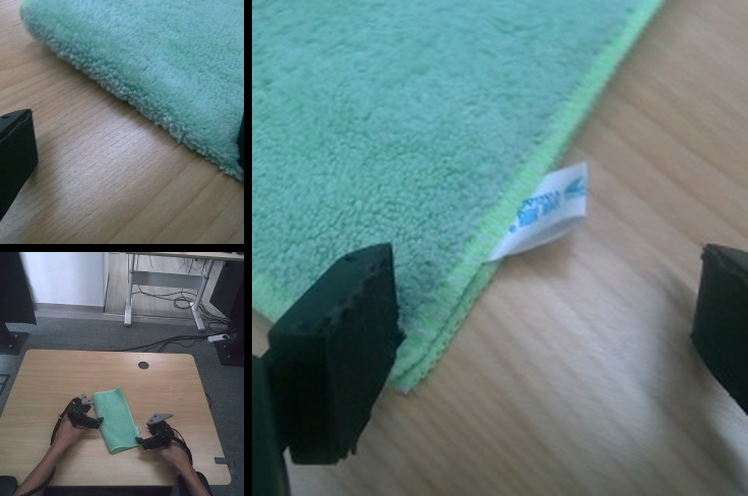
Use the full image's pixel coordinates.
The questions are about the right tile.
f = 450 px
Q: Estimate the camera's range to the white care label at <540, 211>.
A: 9.8cm
